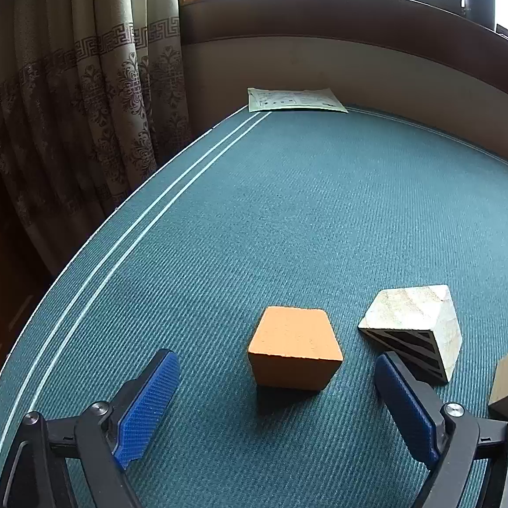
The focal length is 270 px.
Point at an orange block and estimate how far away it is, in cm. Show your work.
Position in the image: (293, 349)
Edge pixels: (249, 344), (341, 351)
Size in pixels = √((341 - 249)² + (351 - 344)²) = 92 px
True size ≈ 3.1 cm
Distance = focal length × true size / size in pixels = 270 × 3.1 / 92 = 9.1 cm
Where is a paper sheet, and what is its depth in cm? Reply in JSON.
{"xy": [261, 100], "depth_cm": 35.0}
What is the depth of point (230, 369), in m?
0.117
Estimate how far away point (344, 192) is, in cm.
20.3
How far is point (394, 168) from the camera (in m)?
0.234
